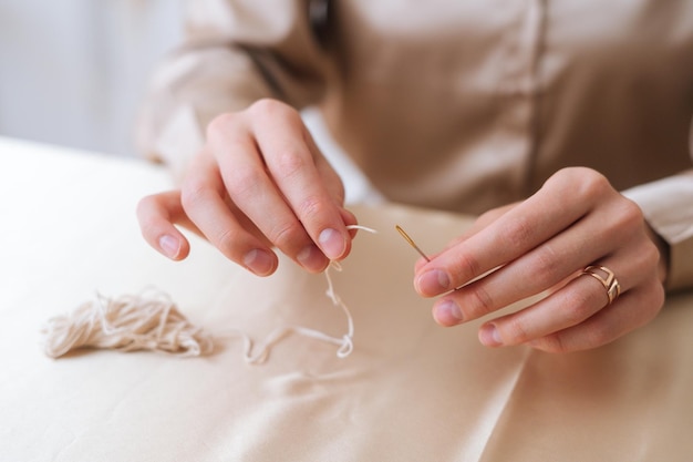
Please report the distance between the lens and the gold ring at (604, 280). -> approx. 0.455 m
